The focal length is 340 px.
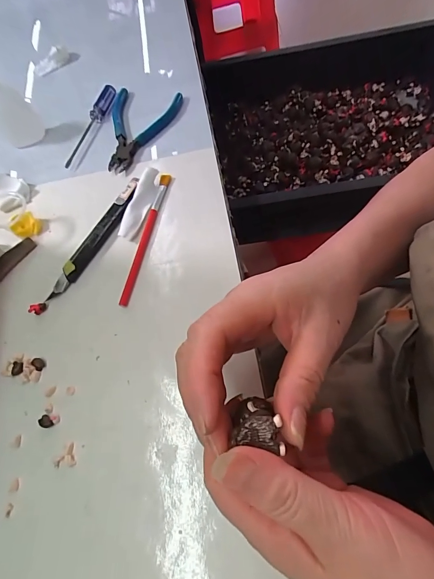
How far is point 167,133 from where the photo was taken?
1.245 ft

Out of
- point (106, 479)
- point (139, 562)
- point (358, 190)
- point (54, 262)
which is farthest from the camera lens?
point (358, 190)

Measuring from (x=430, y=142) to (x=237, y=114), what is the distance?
1.333 ft

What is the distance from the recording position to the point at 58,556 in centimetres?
22.1

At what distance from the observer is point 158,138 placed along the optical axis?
0.377m

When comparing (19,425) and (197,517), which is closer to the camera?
(197,517)

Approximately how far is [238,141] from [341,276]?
597 mm

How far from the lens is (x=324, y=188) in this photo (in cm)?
54.1

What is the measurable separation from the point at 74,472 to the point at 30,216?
0.236 meters

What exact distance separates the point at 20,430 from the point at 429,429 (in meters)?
0.316

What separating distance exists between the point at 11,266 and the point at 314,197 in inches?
17.06

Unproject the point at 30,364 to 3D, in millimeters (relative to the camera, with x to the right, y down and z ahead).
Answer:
(-152, 61, 279)

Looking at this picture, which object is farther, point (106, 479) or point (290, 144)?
point (290, 144)

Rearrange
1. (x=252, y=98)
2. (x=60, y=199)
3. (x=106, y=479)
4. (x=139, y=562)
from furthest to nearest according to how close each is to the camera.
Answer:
(x=252, y=98) → (x=60, y=199) → (x=106, y=479) → (x=139, y=562)

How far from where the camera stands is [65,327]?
29.4 centimetres

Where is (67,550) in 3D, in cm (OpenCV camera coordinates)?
(-9.7, 16.8, 22.2)

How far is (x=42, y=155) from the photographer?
394mm

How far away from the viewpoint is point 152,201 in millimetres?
334

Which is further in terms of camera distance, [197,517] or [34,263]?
[34,263]

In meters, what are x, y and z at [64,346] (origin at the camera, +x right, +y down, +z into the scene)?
(-0.127, 0.047, 0.286)

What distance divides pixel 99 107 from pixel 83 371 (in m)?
0.304

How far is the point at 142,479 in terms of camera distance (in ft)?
0.776

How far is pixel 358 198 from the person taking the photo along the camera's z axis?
562 mm
